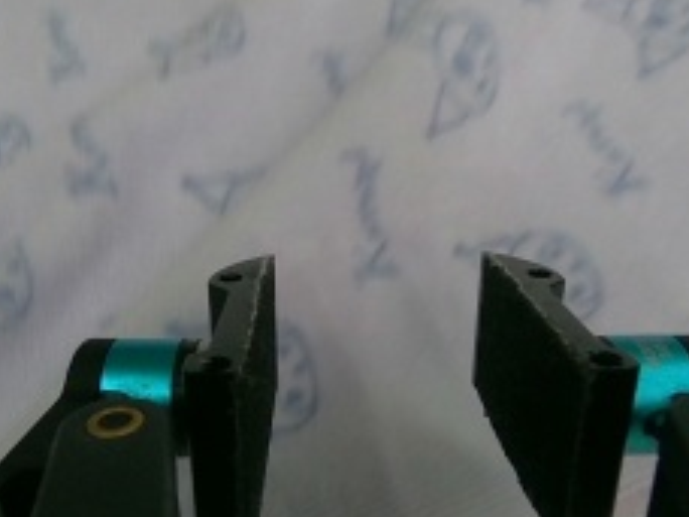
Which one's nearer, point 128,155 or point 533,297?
point 533,297
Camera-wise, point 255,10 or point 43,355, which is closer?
point 43,355
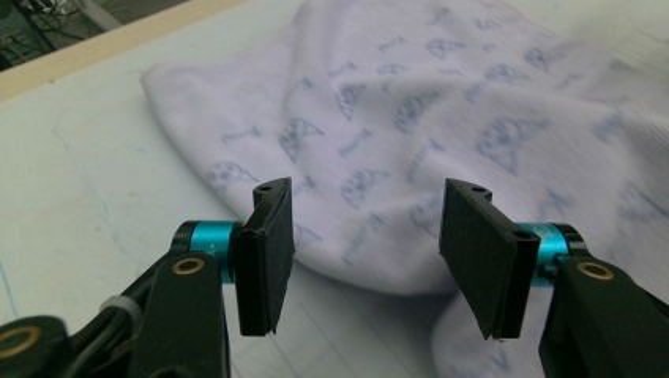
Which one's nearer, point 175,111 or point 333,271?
point 333,271
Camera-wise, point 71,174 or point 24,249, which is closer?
point 24,249
